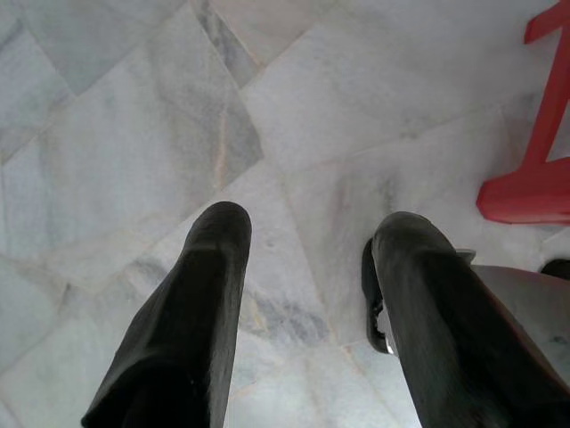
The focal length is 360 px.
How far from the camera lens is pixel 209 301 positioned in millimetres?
63

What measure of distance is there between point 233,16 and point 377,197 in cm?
42.3

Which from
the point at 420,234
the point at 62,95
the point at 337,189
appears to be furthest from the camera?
the point at 62,95

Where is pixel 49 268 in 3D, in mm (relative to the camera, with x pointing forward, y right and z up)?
(740, -488, -107)

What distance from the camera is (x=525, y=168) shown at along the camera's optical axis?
501mm

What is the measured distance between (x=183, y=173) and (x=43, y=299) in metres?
0.398

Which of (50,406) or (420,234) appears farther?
(50,406)

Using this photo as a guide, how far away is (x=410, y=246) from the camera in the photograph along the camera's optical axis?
83mm

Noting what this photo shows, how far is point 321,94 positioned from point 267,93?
0.097 m

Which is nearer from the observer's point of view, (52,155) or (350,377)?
(350,377)

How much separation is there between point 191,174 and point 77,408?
1.760ft

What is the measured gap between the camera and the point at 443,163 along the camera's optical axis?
0.618 m

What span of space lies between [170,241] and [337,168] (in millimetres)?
343

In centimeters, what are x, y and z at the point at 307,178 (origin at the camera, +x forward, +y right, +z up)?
(65.2, 3.4, 6.6)

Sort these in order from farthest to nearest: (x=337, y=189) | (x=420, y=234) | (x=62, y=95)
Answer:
(x=62, y=95)
(x=337, y=189)
(x=420, y=234)

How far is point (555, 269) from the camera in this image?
0.587 meters

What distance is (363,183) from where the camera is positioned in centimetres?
63.9

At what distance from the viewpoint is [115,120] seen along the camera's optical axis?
70.8 cm

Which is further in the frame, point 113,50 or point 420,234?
point 113,50

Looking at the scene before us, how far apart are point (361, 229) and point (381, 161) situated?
123mm

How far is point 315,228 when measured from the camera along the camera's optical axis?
0.652 m

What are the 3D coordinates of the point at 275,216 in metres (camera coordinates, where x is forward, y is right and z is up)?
(0.663, -0.023, 0.000)

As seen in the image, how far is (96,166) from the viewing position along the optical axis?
2.352 ft
